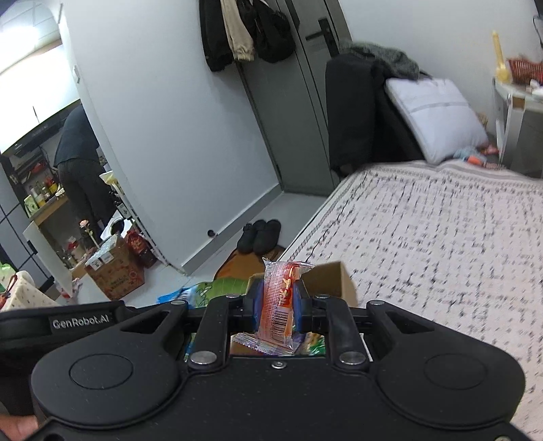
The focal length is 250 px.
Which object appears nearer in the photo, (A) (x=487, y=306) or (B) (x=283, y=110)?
(A) (x=487, y=306)

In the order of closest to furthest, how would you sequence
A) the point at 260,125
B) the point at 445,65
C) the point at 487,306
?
the point at 487,306 < the point at 445,65 < the point at 260,125

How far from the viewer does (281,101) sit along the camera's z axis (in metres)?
1.386

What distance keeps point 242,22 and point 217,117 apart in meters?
0.588

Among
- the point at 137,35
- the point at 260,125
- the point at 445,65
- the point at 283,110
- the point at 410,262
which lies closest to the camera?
the point at 410,262

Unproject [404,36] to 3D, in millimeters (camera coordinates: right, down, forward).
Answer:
(521, -773, 734)

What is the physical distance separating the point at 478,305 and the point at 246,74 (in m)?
1.619

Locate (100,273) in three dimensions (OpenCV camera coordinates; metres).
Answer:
(-1.082, 0.302, 1.239)

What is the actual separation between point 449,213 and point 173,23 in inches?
61.81

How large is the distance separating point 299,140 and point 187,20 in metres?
1.042

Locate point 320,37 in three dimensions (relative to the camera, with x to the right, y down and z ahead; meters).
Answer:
(0.204, -0.897, 0.971)

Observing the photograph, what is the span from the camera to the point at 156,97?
1.088m

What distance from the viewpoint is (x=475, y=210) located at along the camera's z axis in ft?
1.425

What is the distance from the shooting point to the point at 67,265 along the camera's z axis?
1.735 meters

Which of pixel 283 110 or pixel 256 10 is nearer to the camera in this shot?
pixel 256 10

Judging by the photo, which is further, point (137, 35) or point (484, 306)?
point (137, 35)

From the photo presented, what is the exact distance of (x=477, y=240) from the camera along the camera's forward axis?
376 millimetres

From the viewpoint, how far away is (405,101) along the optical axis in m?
0.605

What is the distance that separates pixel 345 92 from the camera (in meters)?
0.644

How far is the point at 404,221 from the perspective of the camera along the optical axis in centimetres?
49.5

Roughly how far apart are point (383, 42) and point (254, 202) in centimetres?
124.1

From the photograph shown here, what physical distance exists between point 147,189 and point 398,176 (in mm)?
1133

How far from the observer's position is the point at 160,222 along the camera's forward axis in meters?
1.244
